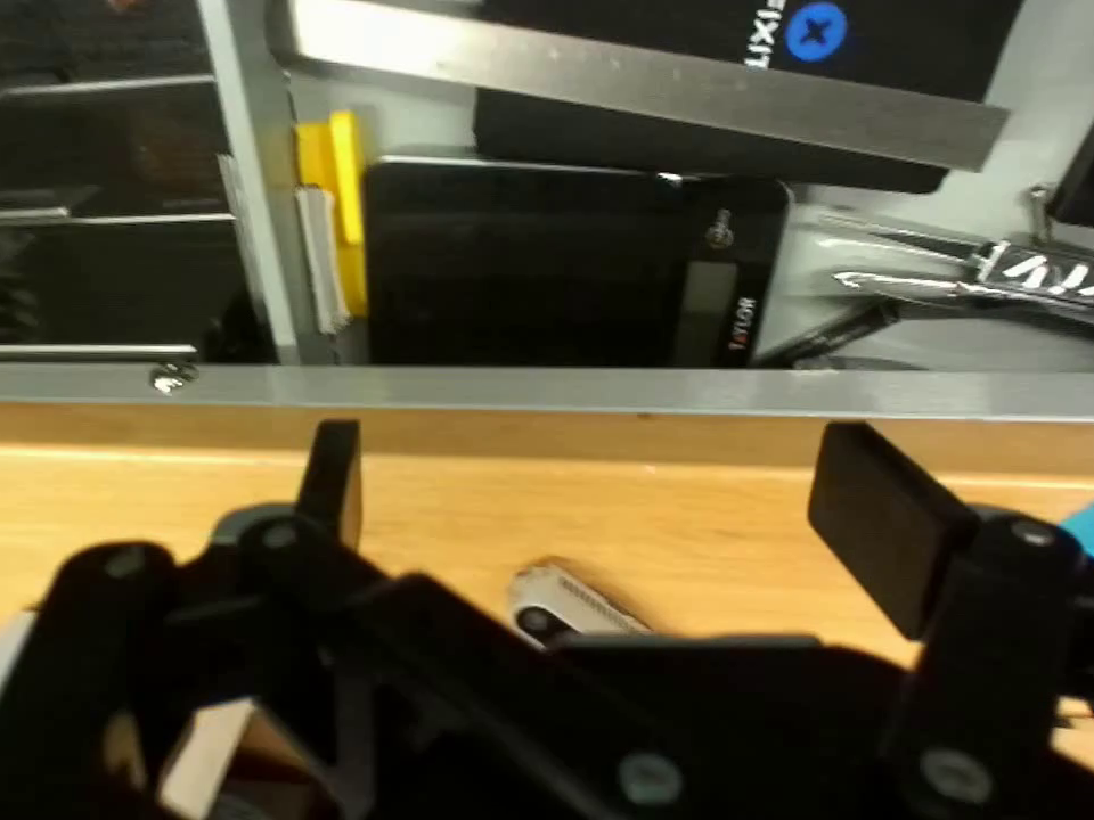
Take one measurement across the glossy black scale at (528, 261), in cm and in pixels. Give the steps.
Real size ≈ 19.4 cm
Edges: (366, 261), (773, 267)
Size in pixels = √((773 − 366)² + (267 − 261)²) = 407 px
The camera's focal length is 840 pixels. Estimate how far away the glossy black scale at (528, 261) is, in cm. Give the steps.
Depth = focal length × real size ÷ size in pixels = 840 × 19.4 ÷ 407 = 40.0 cm
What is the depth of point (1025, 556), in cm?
11.0
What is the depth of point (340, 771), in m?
0.10
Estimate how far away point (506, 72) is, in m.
0.36
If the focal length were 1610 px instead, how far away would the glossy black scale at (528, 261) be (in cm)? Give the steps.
Depth = focal length × real size ÷ size in pixels = 1610 × 19.4 ÷ 407 = 76.7 cm
